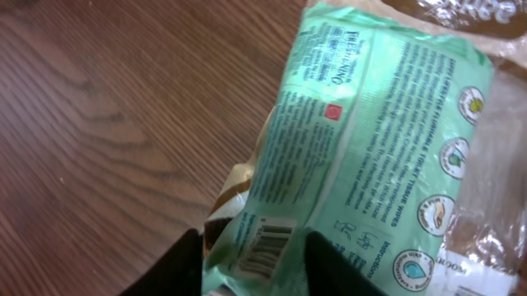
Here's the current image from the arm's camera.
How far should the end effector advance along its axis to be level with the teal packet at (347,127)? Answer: 20 mm
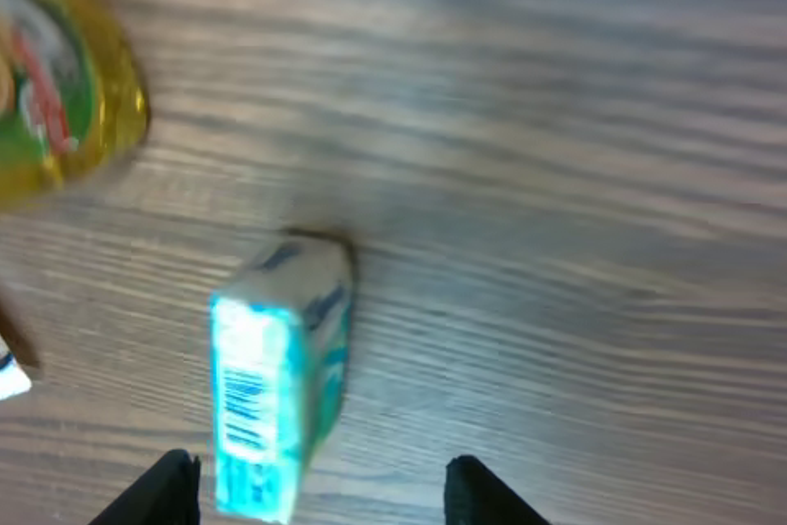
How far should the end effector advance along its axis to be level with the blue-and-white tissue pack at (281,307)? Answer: 43 mm
